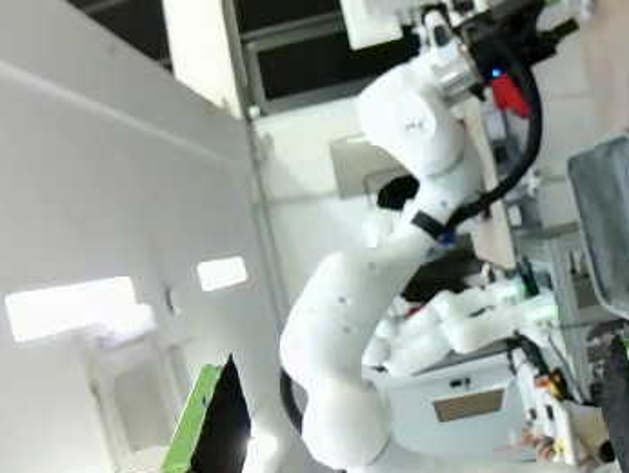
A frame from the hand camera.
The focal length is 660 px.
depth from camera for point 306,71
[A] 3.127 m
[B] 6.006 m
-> B
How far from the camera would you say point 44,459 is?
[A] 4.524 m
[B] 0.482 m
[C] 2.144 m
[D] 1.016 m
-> C
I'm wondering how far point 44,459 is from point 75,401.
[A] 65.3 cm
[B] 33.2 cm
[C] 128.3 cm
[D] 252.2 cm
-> B
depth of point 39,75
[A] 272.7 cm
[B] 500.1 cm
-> A
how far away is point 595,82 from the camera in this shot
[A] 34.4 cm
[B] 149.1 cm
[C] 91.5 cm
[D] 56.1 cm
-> C
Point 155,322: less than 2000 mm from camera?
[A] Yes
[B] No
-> B
